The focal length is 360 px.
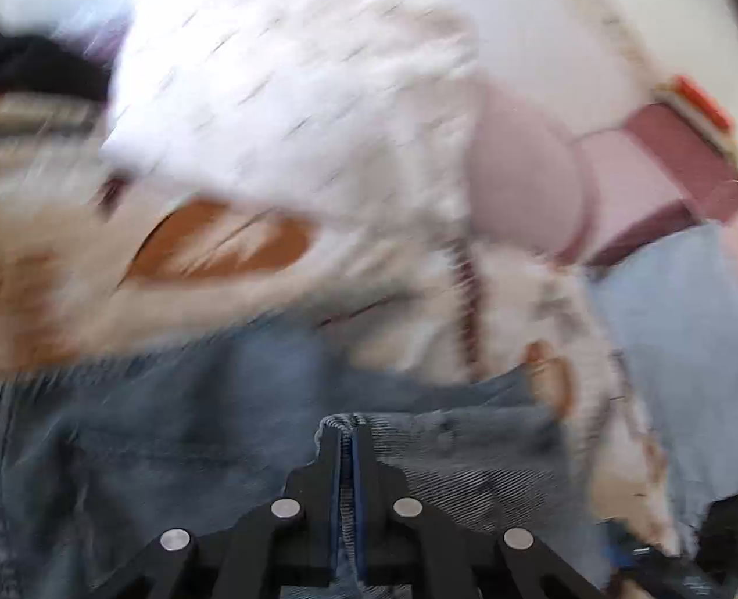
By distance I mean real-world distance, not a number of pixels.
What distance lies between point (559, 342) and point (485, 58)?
56.6 centimetres

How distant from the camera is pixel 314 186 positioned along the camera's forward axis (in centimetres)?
29.8

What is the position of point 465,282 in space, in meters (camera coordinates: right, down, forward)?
(0.110, -0.020, 0.399)

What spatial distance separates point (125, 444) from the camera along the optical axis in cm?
11.6

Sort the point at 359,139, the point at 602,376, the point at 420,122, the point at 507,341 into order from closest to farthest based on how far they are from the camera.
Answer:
the point at 359,139 → the point at 420,122 → the point at 507,341 → the point at 602,376

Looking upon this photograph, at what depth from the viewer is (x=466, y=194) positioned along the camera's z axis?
0.473 metres

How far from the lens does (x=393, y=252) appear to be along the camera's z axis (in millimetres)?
361

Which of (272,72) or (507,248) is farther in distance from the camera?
(507,248)

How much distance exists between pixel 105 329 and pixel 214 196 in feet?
0.483

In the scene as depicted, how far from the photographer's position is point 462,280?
40.1 centimetres

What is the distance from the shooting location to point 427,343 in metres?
0.298

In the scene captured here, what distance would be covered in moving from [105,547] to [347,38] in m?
0.402

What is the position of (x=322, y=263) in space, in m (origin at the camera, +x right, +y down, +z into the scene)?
(-0.039, -0.030, 0.299)

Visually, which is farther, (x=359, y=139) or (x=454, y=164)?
(x=454, y=164)

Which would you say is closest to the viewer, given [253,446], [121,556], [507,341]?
[121,556]

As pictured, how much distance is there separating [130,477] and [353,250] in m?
0.261

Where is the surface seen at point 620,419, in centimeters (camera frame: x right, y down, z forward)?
(39.4, 16.8, 42.9)

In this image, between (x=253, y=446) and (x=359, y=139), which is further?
(x=359, y=139)

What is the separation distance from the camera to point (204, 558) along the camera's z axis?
0.179 ft

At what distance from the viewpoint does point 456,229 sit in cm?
37.5

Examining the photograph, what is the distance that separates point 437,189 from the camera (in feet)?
1.147

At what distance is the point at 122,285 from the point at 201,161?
0.386ft

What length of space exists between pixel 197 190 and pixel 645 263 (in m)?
0.768
